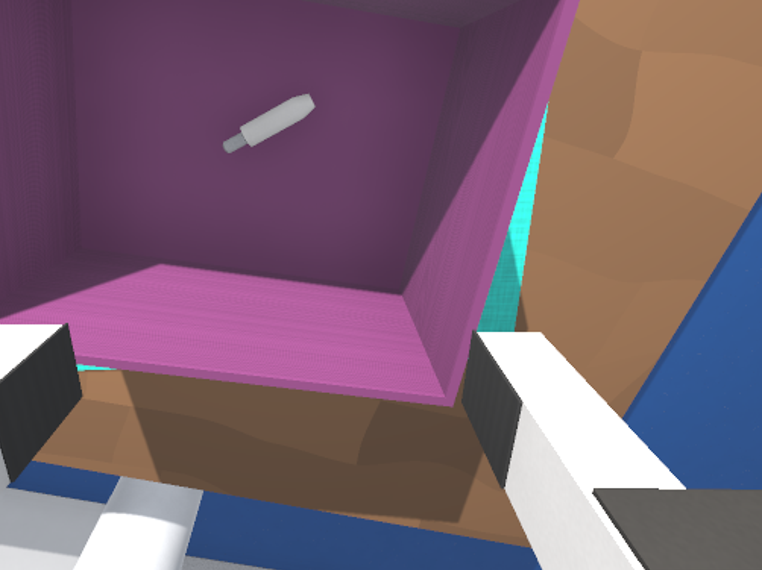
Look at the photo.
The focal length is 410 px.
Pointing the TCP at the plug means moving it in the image up.
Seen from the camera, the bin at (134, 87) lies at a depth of 0.180 metres.
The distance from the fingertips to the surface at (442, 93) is 0.145 metres.
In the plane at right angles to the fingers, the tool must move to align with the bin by 0.071 metres to the left and 0.060 metres up.
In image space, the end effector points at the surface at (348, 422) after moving down.
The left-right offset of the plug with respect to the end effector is 0.011 metres to the left.
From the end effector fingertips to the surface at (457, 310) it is 0.073 metres.
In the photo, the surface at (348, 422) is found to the right of the gripper.
